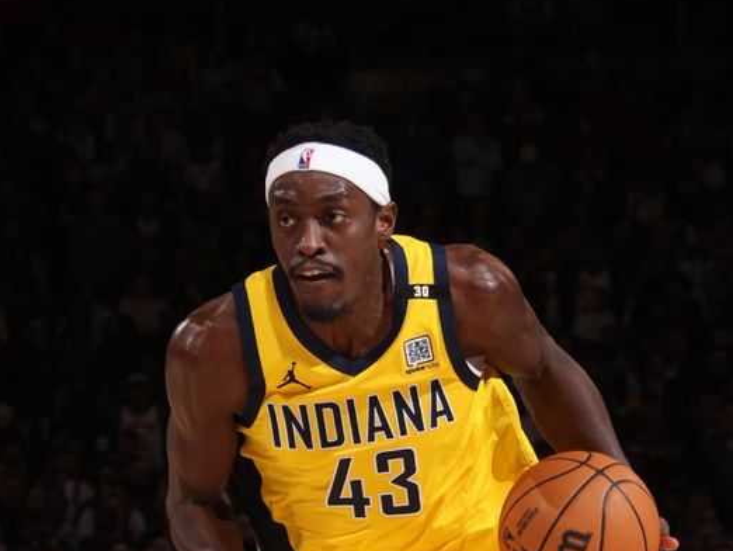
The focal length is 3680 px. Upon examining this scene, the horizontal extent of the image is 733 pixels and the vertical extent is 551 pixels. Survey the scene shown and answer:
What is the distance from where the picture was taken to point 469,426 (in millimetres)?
8887

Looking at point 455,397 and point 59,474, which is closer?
point 455,397

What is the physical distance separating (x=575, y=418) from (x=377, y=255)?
0.76 metres

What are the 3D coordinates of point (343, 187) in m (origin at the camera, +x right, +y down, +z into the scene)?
(-0.05, -0.21, 8.68)

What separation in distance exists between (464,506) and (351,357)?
0.45m

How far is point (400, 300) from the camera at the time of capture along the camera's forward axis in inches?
348

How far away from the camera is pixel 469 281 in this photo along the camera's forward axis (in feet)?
29.2

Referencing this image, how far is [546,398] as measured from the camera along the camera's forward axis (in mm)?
9309

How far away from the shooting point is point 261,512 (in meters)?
9.15

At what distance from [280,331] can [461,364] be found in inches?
17.4

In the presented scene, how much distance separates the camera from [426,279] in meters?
8.94

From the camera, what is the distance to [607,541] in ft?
27.4

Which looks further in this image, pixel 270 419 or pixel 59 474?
pixel 59 474

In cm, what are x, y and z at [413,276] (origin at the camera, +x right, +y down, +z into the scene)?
(11, 0, 894)

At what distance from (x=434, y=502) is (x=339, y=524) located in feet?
0.80

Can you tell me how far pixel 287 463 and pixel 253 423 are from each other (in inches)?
4.9

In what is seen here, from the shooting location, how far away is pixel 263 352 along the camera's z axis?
8767 millimetres

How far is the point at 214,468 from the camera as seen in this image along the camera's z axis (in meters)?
8.98

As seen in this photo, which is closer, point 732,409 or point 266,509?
point 266,509

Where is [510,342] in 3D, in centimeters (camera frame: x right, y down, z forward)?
(35, 16, 894)

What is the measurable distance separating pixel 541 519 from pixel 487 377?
84 cm
